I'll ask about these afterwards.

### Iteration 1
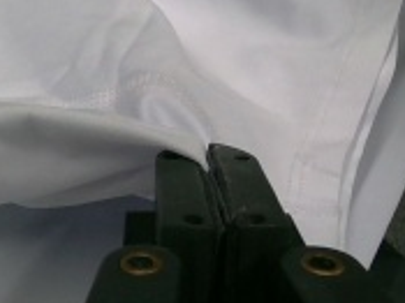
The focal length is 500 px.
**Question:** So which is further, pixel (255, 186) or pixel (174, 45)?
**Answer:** pixel (174, 45)

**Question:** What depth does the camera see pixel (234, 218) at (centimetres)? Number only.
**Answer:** 8.3

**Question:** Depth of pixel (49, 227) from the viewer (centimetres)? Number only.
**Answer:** 14.7

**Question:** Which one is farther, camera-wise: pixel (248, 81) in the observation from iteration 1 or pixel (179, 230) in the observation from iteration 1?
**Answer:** pixel (248, 81) in the observation from iteration 1

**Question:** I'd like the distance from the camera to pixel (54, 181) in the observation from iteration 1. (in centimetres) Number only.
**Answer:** 11.9


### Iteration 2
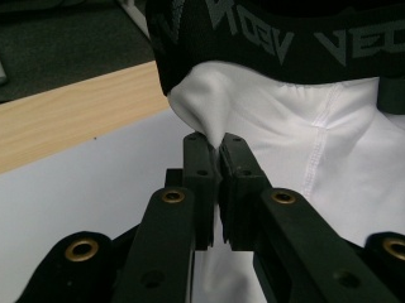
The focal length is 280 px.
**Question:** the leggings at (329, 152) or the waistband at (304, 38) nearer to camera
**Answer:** waistband

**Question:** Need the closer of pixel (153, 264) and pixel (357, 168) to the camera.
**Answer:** pixel (153, 264)

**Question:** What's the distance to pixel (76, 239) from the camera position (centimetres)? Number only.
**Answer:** 6.1


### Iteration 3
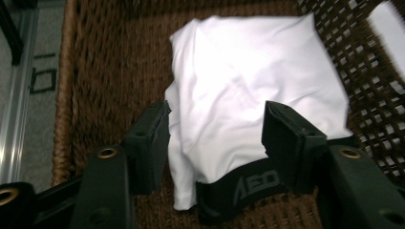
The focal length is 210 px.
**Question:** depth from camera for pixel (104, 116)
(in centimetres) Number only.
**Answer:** 16.7

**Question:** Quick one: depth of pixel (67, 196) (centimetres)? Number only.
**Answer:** 6.5

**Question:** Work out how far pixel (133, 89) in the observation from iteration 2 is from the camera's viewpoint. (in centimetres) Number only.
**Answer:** 32.8

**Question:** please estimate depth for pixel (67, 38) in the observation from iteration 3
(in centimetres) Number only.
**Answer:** 12.6

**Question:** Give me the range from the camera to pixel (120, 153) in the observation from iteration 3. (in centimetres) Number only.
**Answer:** 7.1

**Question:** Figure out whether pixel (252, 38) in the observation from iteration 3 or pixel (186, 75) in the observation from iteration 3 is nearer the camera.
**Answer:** pixel (186, 75) in the observation from iteration 3

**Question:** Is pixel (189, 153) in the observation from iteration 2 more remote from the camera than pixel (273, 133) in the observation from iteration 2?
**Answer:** nope

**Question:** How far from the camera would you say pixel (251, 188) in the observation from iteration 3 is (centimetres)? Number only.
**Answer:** 18.4

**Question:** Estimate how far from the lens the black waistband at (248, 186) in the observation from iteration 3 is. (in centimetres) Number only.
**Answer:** 18.3

